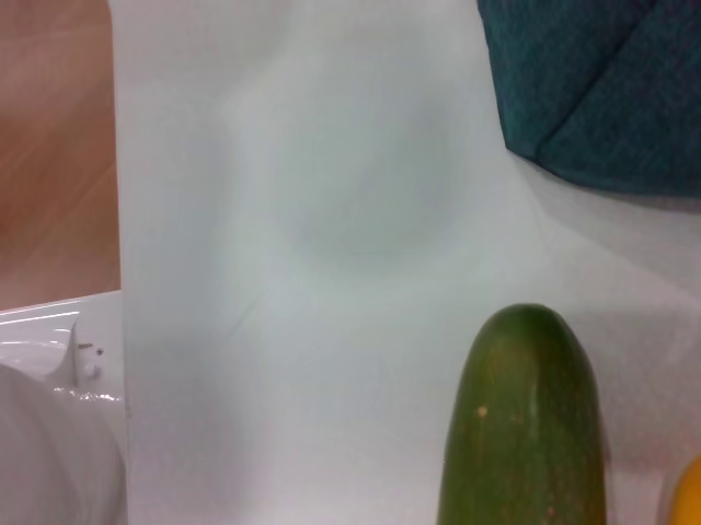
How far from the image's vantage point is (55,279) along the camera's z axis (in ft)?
3.587

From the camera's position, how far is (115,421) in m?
0.719

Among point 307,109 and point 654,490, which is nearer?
point 654,490

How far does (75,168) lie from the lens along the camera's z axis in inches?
45.27

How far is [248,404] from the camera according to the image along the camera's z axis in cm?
22.8

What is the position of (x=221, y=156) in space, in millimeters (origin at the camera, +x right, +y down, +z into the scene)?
(-52, -42, 255)

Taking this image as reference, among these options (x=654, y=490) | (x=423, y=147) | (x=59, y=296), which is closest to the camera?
(x=654, y=490)

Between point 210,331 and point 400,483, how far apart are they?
8.4 centimetres

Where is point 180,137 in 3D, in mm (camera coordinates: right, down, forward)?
(-69, -50, 258)

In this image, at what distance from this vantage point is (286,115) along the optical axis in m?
0.260

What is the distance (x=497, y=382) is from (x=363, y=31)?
6.18 inches

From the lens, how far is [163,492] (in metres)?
0.220

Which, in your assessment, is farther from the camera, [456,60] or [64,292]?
[64,292]

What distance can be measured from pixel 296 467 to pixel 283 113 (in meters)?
0.133

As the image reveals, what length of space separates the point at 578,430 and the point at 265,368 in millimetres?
105

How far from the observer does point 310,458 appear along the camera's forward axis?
0.223m

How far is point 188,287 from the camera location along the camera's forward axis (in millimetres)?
240

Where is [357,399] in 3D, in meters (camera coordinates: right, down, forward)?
(0.000, 0.046, 0.228)

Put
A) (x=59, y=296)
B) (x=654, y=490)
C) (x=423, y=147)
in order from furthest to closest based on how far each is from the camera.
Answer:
(x=59, y=296) > (x=423, y=147) > (x=654, y=490)

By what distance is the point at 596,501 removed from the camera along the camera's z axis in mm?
181

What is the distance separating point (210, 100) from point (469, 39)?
10.6 cm

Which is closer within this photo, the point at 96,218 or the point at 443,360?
the point at 443,360

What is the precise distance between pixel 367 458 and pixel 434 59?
0.157 m
